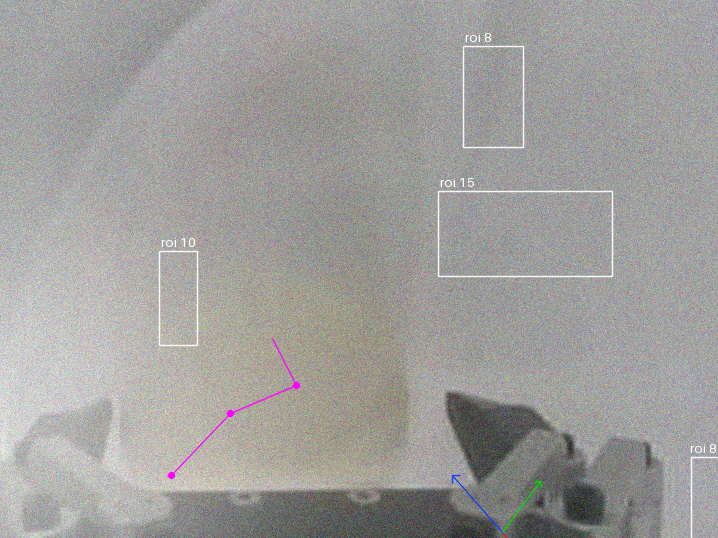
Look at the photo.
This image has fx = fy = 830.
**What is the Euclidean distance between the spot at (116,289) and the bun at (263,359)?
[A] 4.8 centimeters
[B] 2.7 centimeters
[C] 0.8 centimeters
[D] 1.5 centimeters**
[A]

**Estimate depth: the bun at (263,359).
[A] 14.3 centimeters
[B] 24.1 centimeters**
[B]

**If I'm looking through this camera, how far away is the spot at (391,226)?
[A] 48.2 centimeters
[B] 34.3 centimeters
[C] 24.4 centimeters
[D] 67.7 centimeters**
[C]

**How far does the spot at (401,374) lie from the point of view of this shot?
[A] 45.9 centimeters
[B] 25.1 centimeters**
[B]

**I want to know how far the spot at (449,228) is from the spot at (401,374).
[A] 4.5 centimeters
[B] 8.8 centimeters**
[A]

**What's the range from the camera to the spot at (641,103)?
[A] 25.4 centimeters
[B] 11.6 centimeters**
[A]

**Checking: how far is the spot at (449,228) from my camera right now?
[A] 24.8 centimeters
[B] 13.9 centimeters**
[A]

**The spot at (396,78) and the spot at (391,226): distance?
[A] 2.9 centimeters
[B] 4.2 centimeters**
[B]

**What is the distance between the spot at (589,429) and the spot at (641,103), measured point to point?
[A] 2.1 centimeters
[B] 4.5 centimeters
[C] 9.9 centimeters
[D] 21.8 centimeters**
[C]

